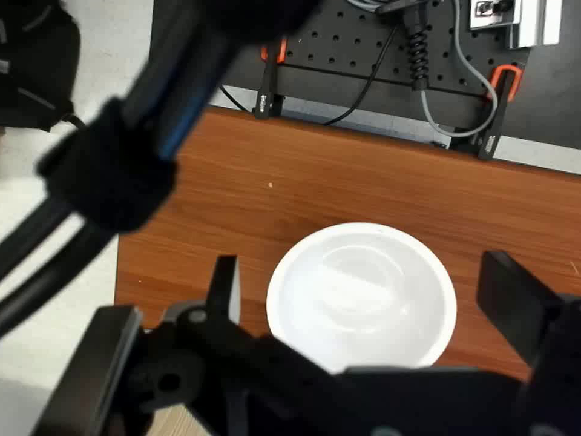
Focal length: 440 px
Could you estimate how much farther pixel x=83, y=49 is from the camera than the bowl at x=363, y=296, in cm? About 73.2 cm.
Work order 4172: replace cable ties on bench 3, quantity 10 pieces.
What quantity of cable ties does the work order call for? The work order calls for 10 pieces.
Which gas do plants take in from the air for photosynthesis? Plants take in carbon dioxide for photosynthesis.
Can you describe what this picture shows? A robot gripper is held above a wooden surface with a white bowl on it, next to a black perforated board with clamps and cables.
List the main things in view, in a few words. Gripper, white bowl, wooden surface, clamps, cables, perforated board
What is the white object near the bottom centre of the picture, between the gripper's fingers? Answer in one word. Bowl
